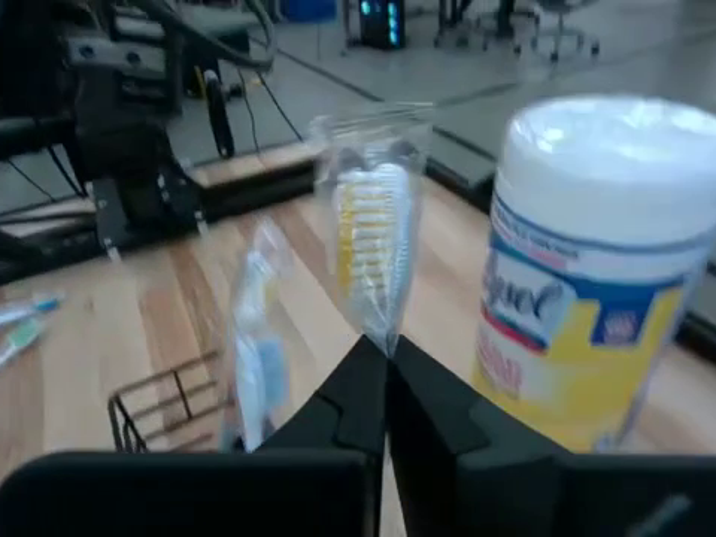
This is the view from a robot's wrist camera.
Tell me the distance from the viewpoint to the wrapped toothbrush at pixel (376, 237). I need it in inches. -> I'd say 3.8 inches.
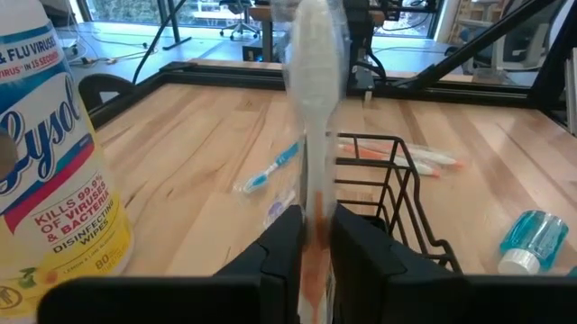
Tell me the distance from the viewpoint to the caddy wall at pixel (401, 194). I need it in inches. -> I'd say 8.4 inches.
